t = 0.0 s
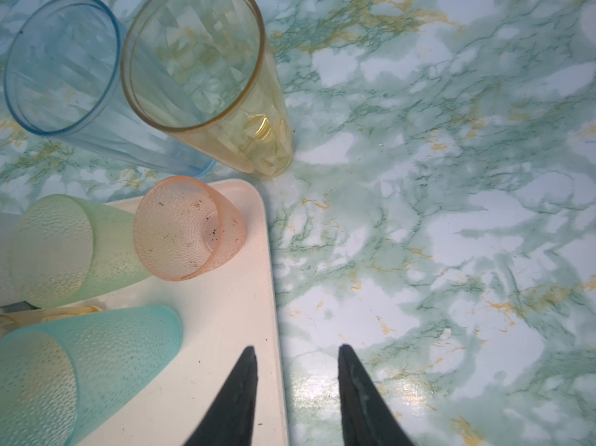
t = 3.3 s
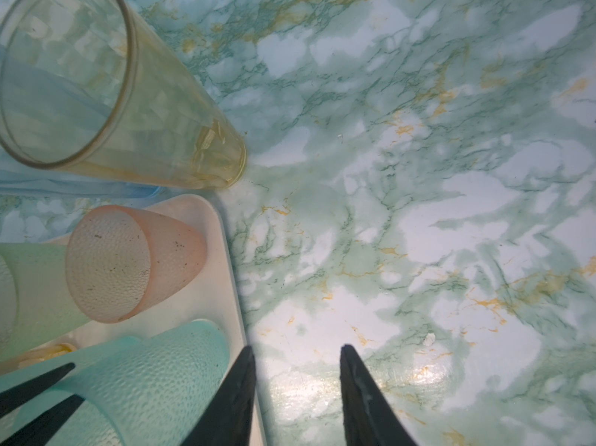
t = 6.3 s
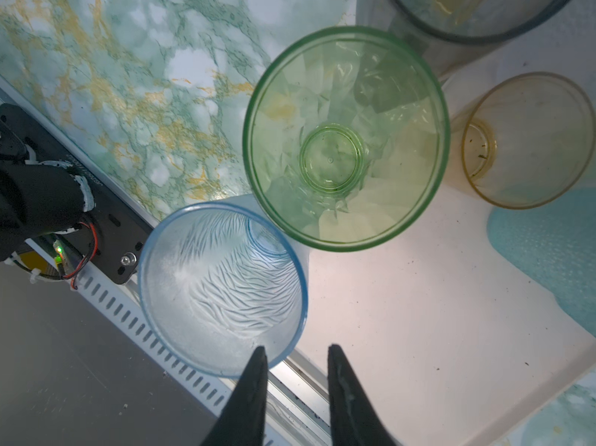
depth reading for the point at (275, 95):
10.3 centimetres
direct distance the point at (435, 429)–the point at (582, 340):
16.6 centimetres
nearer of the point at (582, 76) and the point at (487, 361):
The point at (582, 76)
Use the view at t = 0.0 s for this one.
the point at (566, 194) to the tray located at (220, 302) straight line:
32.7 centimetres
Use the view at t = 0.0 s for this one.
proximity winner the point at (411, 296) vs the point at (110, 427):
The point at (411, 296)
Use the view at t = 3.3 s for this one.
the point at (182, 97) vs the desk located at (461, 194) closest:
The point at (182, 97)
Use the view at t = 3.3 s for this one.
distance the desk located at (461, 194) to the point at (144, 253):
23.5 centimetres
